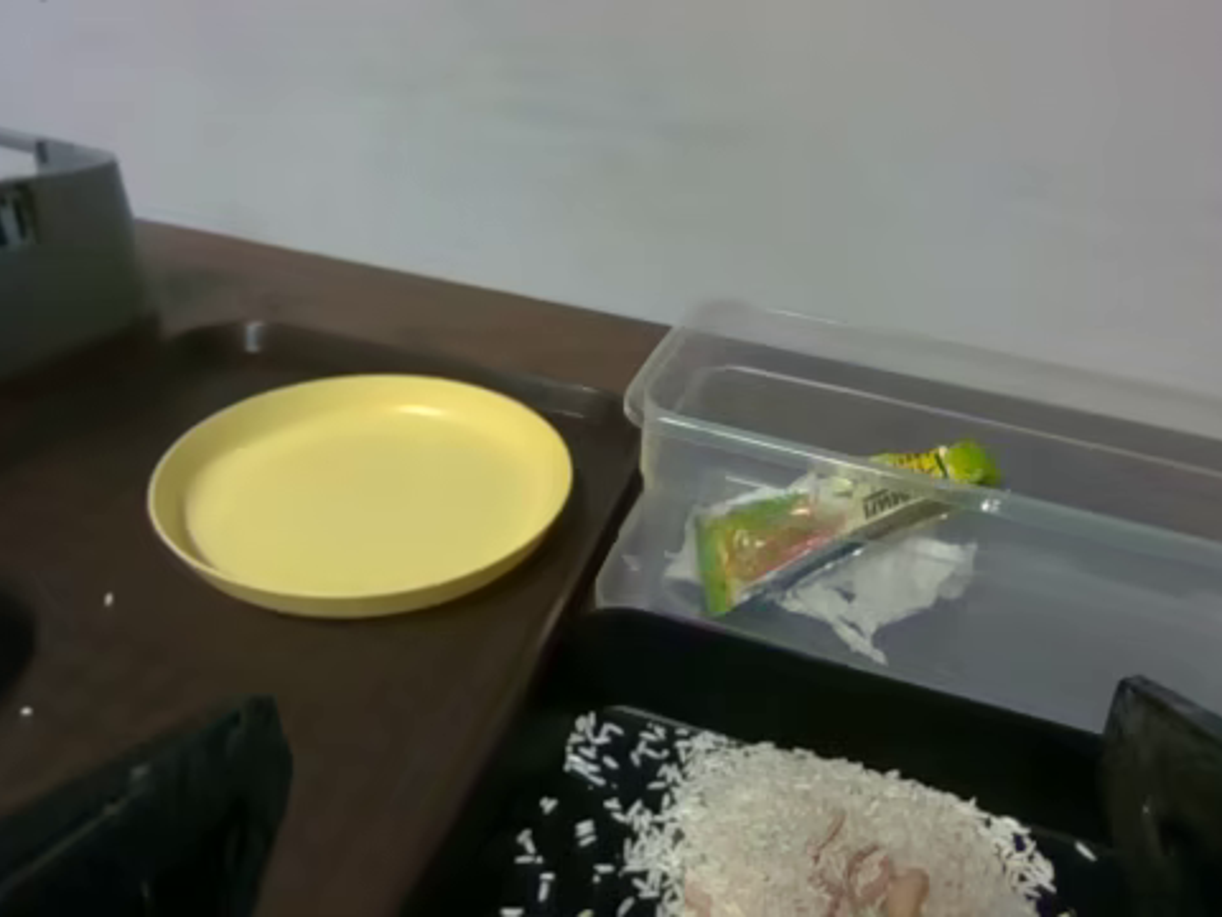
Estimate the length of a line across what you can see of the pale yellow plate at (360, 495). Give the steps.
Physical size ≈ 18.1 cm
Edges: (148, 495), (566, 495)
Apparent size = 566 - 148 = 418 px
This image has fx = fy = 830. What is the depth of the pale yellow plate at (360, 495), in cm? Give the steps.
Depth = focal length · physical size / apparent size = 830 · 18.1 / 418 = 35.9 cm
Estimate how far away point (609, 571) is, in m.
0.356
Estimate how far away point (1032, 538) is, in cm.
32.3
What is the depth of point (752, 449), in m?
0.311
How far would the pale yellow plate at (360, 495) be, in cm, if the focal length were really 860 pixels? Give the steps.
Depth = focal length · physical size / apparent size = 860 · 18.1 / 418 = 37.2 cm
